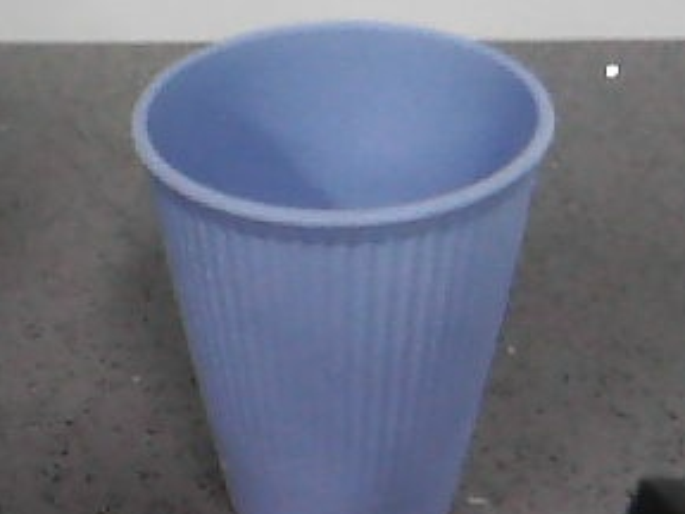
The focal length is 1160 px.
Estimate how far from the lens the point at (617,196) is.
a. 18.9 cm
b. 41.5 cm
b
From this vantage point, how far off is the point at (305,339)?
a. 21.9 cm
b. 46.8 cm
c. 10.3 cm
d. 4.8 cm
a
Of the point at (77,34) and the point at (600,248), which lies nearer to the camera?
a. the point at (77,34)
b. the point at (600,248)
b
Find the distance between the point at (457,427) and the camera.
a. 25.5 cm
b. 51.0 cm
a
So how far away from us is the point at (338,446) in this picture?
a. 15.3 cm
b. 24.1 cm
b
